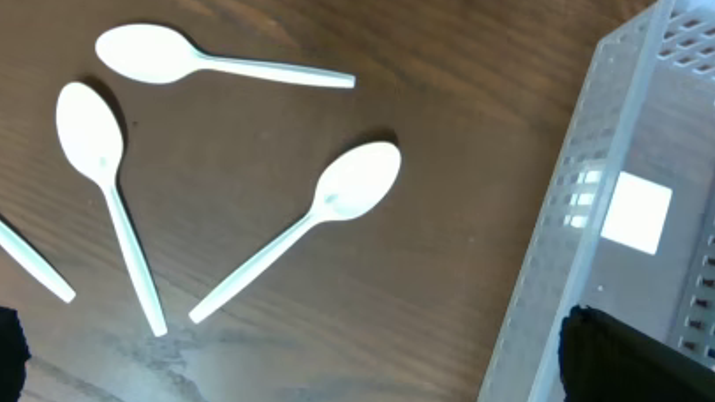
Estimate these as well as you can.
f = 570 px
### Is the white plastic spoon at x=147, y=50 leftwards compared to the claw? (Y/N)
Y

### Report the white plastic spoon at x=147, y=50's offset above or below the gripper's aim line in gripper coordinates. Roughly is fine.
down 4 cm

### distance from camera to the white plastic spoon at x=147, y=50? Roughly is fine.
37 cm

